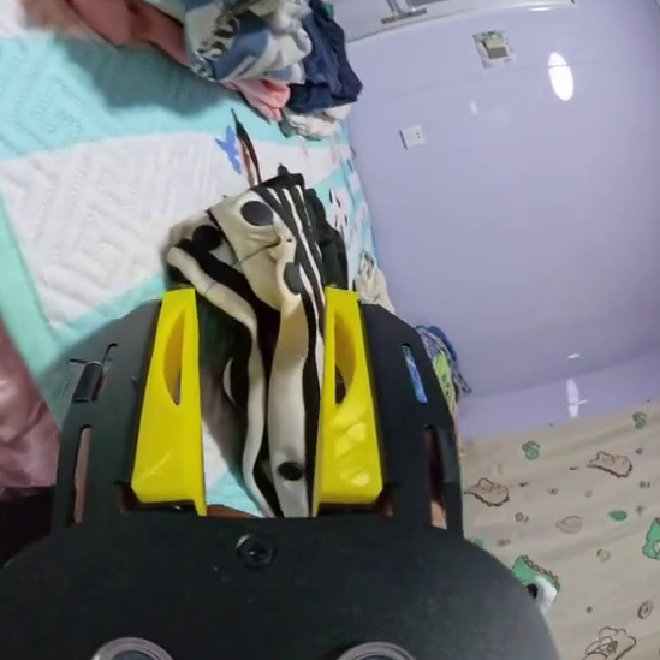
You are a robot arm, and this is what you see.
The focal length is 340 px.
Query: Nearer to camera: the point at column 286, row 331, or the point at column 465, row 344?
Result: The point at column 286, row 331.
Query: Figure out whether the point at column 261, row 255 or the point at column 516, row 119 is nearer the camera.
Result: The point at column 261, row 255.
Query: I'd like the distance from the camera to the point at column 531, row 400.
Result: Around 7.4 ft.
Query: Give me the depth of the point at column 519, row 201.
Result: Around 5.8 ft.
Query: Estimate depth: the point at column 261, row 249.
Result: Around 0.6 ft.
